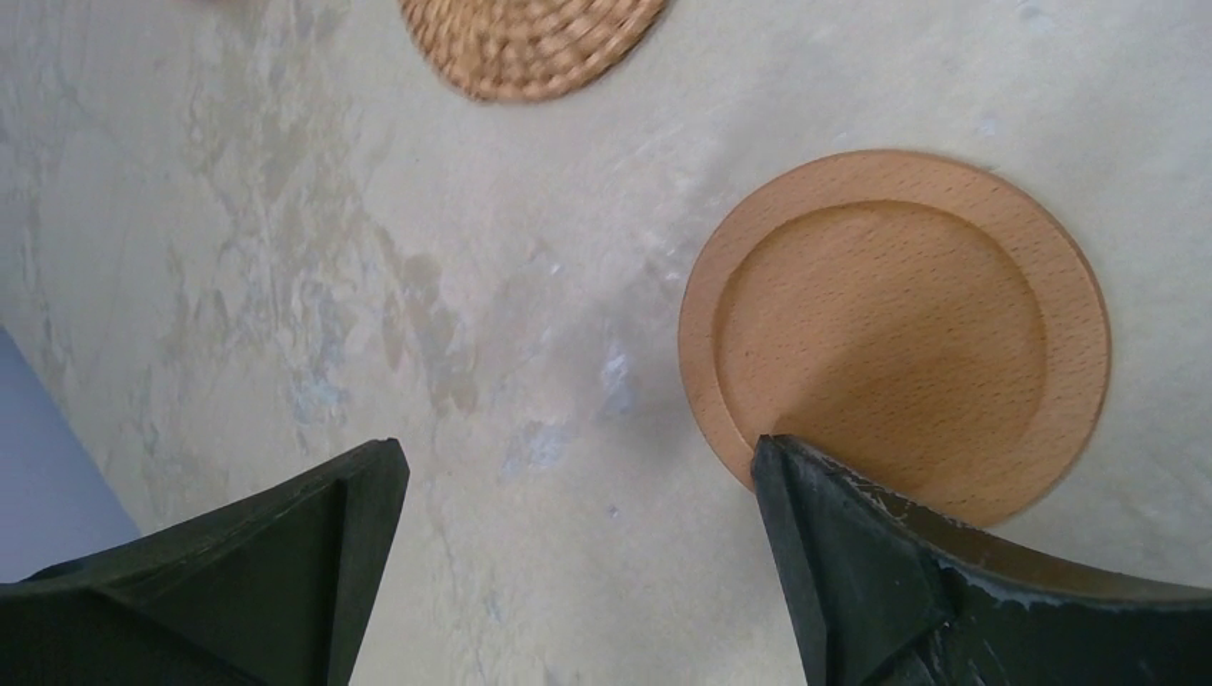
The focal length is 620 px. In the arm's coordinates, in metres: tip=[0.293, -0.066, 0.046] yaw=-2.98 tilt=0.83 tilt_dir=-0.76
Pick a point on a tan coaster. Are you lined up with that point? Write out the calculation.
Tan coaster: pixel (893, 335)
Going straight down, the gripper lands at: (653, 416)
Gap right in the image ≈ 0.062 m
Gap up in the image ≈ 0.030 m
Image right, in the arm's axes = (cos(yaw), sin(yaw)) = (cos(-2.98), sin(-2.98)) = (-0.987, -0.161)
Image up, in the arm's axes = (-sin(yaw), cos(yaw)) = (0.161, -0.987)
Move = gap right · image right + gap up · image up = 0.062 · (-0.987, -0.161) + 0.030 · (0.161, -0.987) = (-0.056, -0.040) m
New position = tip + move = (0.293, -0.066) + (-0.056, -0.040) = (0.237, -0.106) m
Length of the move = √((-0.056)² + (-0.040)²) = 0.069 m
Lined up (within 0.02 m)? 0.069 ≥ 0.02, so no
